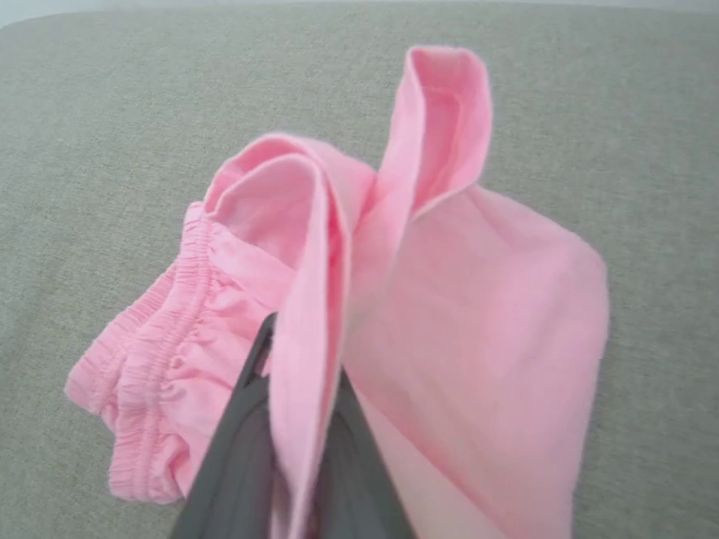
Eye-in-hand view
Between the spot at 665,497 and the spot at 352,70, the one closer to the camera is the spot at 665,497.
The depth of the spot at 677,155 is 21.2 centimetres.
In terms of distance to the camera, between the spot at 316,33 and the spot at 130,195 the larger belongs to the spot at 316,33.
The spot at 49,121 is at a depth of 32.8 centimetres.
